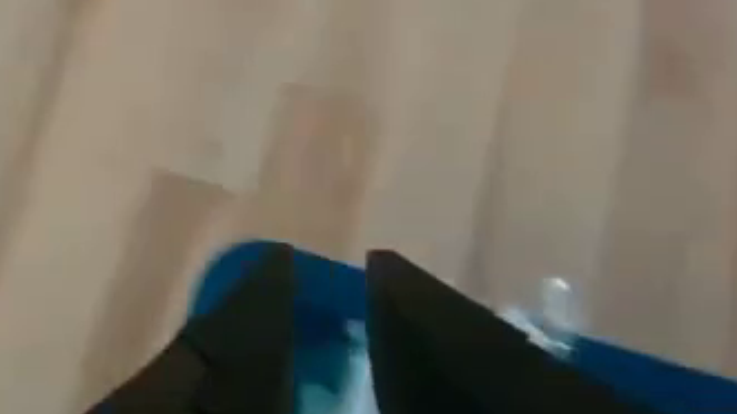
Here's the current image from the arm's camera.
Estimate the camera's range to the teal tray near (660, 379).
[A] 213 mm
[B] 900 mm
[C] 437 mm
A
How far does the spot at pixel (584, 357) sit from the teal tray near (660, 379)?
20 mm.
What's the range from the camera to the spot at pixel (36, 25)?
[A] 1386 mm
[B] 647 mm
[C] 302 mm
C
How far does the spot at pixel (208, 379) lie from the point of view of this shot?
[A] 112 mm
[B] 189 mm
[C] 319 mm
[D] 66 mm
D
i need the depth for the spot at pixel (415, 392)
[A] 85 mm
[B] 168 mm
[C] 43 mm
A
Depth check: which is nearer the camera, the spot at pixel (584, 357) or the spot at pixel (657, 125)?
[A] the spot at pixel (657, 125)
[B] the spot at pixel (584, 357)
B
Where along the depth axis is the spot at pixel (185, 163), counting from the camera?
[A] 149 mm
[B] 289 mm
B
